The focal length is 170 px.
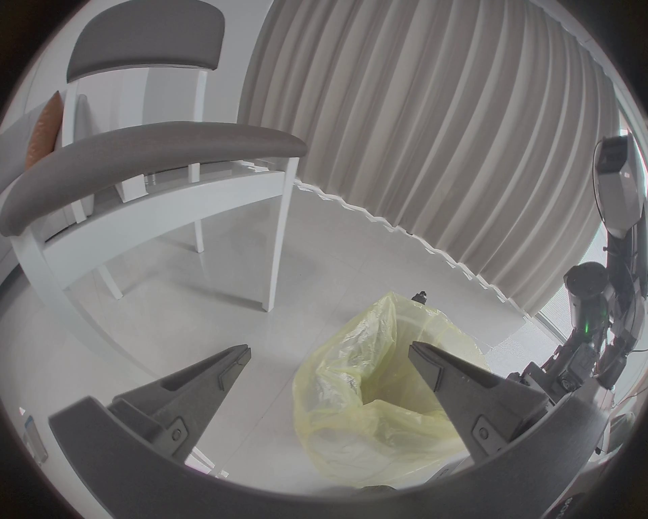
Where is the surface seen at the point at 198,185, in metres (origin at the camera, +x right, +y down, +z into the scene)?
(-0.131, -0.077, 0.150)

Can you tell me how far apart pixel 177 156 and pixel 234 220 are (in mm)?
784

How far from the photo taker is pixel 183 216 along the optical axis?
0.151 metres

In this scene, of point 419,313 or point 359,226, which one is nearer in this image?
point 419,313

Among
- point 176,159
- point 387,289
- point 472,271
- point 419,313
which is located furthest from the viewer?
point 472,271

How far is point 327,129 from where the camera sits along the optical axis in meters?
1.196

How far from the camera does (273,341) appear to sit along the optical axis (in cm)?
43.2

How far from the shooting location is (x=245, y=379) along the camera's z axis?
336mm

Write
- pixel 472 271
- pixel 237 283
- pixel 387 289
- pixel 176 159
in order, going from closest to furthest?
1. pixel 176 159
2. pixel 237 283
3. pixel 387 289
4. pixel 472 271

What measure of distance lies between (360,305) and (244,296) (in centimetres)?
40.2

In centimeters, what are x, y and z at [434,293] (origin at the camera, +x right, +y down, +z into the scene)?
(57.3, 17.3, 81.4)

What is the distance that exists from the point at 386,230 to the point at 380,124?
764mm

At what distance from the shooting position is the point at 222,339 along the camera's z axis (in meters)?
0.389

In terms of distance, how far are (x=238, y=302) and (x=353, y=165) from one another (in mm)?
1232

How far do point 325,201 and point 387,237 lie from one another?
1.852ft

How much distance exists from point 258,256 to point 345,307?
1.264ft

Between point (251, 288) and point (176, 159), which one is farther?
point (251, 288)

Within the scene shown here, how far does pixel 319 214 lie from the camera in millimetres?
1134

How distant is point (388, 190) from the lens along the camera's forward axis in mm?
1189

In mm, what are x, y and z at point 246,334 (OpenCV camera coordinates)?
(-208, 199, 423)

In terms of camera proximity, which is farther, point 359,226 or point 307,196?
point 307,196

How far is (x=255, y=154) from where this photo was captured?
0.172 metres

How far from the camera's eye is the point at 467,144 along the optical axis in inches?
31.85
